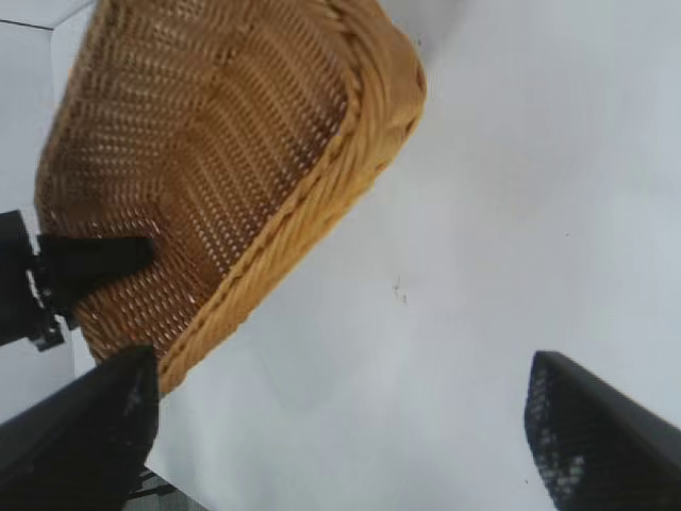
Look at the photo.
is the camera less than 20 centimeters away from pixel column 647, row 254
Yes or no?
no
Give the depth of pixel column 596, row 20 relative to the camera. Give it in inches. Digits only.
10.6
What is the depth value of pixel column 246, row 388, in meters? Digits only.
0.467
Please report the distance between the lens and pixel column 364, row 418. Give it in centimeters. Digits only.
38.4
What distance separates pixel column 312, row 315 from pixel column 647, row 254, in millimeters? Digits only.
229
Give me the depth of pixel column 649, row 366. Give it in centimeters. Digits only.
26.5
